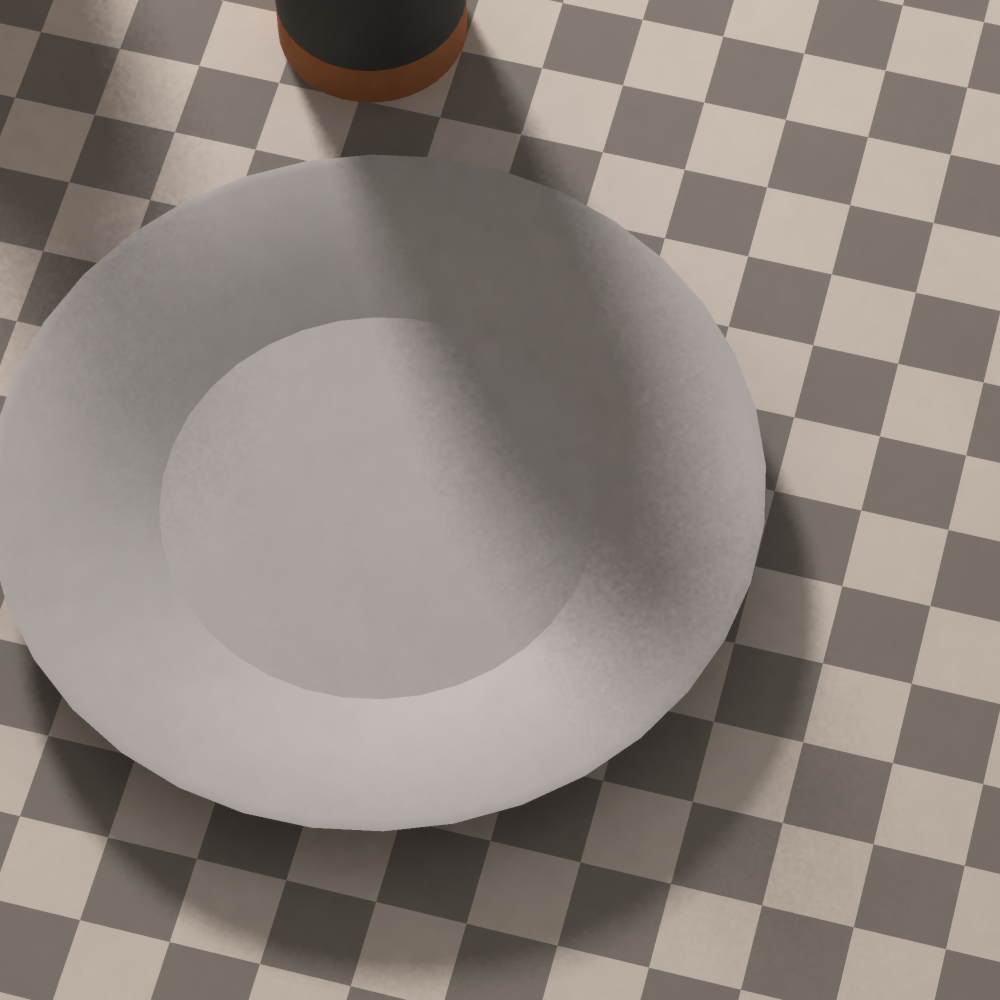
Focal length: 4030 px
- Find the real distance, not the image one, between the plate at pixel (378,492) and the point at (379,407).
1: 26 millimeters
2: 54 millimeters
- 1
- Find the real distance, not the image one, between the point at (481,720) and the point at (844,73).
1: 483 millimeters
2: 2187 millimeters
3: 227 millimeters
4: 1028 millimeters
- 3
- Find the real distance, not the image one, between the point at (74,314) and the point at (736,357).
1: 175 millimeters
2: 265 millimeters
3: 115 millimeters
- 1
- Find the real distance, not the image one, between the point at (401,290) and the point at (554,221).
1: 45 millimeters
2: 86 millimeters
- 1
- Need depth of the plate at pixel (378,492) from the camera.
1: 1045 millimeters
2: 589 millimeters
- 1
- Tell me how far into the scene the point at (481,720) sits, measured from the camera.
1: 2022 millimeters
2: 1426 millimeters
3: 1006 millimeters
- 3
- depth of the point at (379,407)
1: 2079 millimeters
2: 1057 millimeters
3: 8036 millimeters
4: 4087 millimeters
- 2
